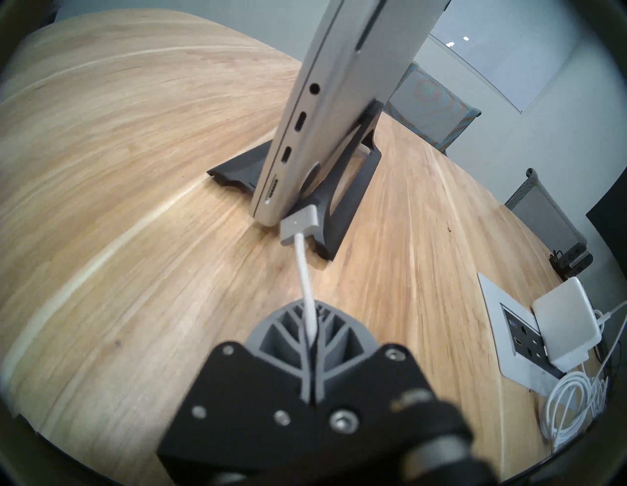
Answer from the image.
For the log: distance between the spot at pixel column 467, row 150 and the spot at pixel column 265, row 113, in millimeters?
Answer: 2367 mm.
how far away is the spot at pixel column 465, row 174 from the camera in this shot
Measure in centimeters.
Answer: 60.4 cm.
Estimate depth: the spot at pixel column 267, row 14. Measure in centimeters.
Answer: 172.6 cm.
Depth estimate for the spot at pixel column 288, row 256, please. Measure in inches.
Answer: 5.6 in.
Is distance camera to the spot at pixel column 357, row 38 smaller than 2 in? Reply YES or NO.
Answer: NO.
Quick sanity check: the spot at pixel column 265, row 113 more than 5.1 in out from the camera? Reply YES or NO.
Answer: YES.
